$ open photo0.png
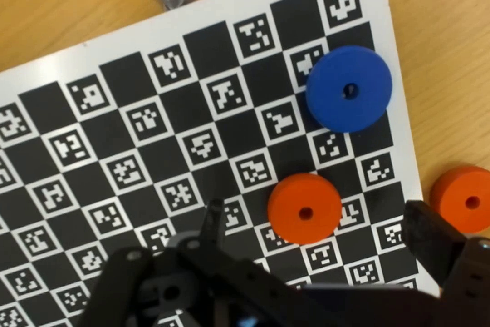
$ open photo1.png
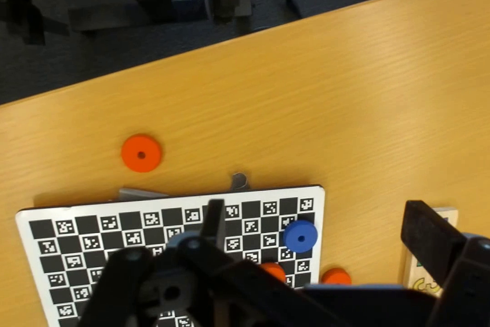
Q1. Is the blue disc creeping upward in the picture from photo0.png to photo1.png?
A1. no

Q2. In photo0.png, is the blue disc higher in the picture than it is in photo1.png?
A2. yes

